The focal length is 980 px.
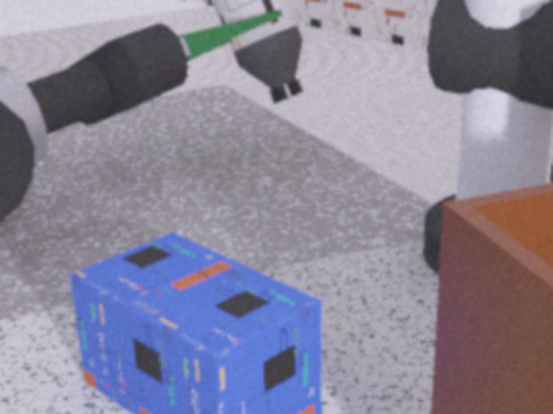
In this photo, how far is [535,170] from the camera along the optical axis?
2.080 feet

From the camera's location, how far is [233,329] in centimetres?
47.5

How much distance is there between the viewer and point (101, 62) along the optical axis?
787mm

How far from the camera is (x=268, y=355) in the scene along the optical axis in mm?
482
